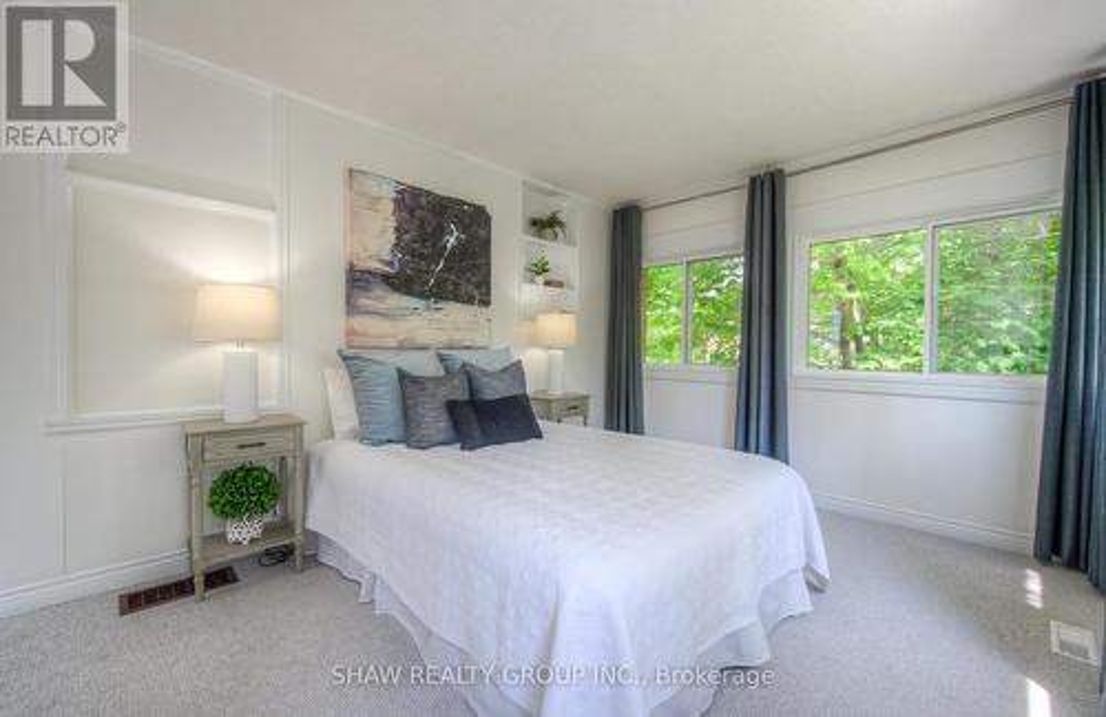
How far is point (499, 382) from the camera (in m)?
2.826
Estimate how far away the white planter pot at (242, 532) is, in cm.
229.3
